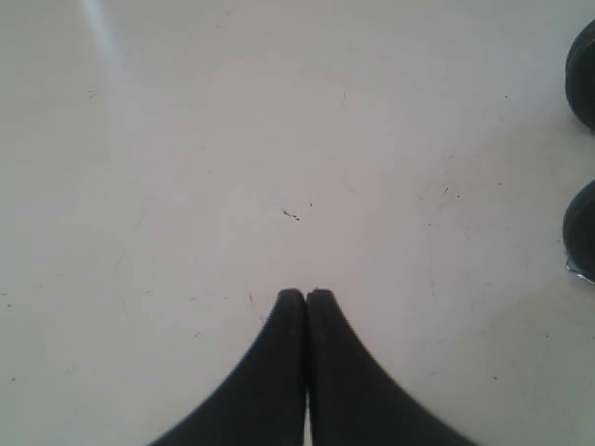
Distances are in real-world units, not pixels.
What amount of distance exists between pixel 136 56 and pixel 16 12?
0.749 ft

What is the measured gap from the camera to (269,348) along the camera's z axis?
0.295ft

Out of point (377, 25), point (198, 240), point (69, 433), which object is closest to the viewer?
point (69, 433)

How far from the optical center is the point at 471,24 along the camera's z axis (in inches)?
20.53

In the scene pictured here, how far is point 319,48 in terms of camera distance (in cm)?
49.4

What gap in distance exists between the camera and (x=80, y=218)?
0.32 meters

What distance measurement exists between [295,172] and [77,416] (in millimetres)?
197

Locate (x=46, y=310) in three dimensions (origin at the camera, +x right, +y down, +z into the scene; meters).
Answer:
(-0.136, 0.047, 0.269)

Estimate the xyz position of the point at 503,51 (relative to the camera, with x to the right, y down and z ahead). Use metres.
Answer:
(0.202, -0.168, 0.470)

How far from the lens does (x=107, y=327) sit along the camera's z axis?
260 millimetres

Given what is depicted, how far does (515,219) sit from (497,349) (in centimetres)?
9.7

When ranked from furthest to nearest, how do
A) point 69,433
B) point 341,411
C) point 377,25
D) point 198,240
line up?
point 377,25, point 198,240, point 69,433, point 341,411

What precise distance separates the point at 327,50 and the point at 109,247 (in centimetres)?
30.6

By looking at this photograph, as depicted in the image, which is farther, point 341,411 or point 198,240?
point 198,240

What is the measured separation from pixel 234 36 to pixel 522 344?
1.385 feet

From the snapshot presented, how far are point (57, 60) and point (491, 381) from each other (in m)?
0.49

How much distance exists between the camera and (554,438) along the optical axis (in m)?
0.21

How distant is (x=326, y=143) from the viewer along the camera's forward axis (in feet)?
1.22

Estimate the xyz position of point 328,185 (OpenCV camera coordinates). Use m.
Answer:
(0.022, -0.026, 0.335)

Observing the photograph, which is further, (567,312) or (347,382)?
(567,312)

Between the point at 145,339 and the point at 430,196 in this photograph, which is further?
the point at 430,196

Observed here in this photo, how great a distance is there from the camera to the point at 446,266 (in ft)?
0.92

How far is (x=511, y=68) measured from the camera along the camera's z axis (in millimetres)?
443
